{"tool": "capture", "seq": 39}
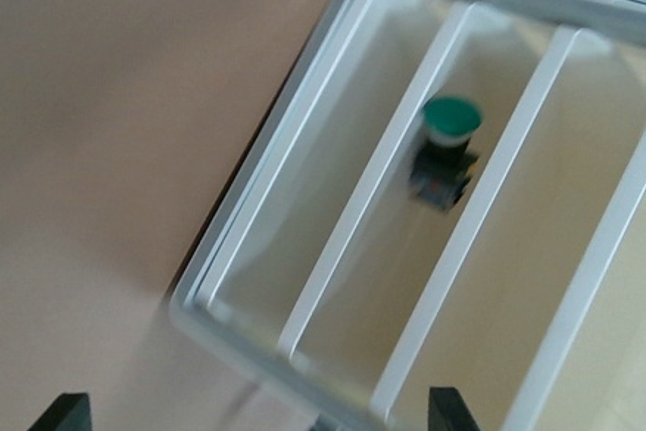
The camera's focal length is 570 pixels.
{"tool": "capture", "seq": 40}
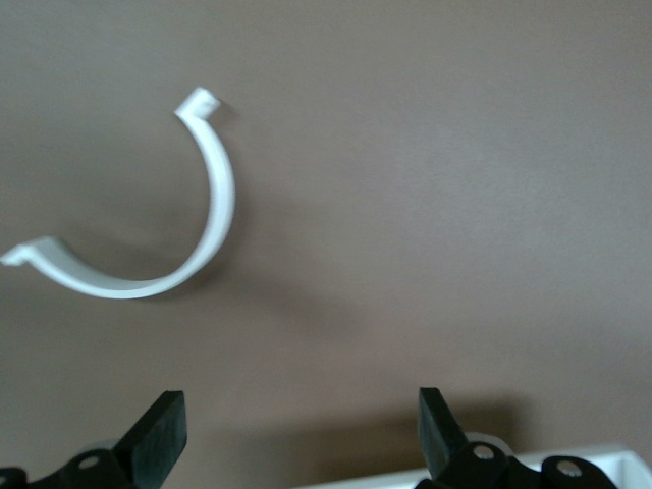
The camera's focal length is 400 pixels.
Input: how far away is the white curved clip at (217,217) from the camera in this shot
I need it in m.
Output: 0.287 m
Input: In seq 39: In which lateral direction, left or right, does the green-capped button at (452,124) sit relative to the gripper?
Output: right
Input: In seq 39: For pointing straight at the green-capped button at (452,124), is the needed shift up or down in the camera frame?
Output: up
